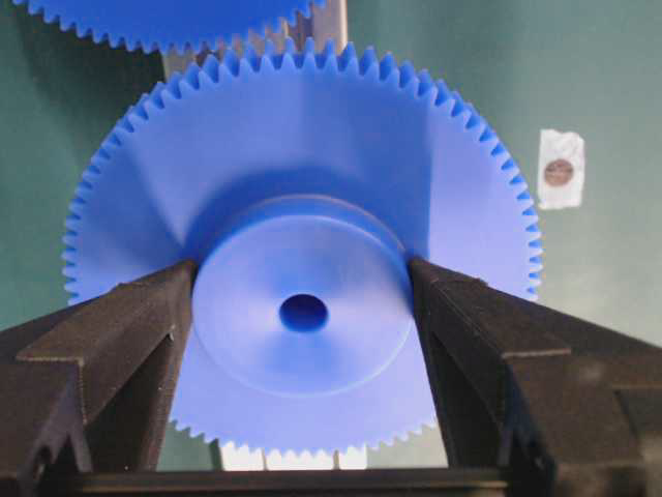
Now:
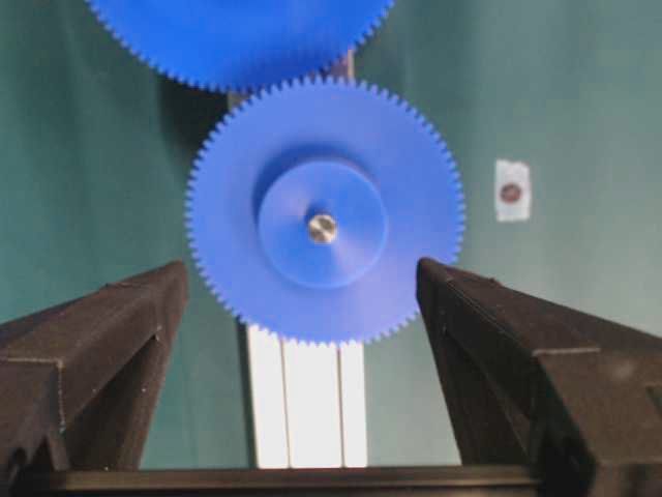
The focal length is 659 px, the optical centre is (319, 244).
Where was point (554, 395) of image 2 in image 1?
on the gripper
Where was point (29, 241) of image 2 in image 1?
out of view
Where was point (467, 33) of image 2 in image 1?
out of view
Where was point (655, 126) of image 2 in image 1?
out of view
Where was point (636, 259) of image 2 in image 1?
out of view
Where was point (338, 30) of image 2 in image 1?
out of view
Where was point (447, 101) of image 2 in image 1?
[476, 47]
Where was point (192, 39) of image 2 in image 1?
out of view
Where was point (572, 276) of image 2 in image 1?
[632, 279]
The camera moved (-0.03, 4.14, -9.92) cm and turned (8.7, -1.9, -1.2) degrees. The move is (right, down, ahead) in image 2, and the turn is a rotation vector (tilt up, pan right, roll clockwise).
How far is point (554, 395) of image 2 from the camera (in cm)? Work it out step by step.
In image 1: it moves with the camera, so can't triangulate
Depth by eye ≈ 8.8 cm
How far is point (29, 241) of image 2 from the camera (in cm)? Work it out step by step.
In image 1: out of view, so can't triangulate
Depth by eye ≈ 38.2 cm
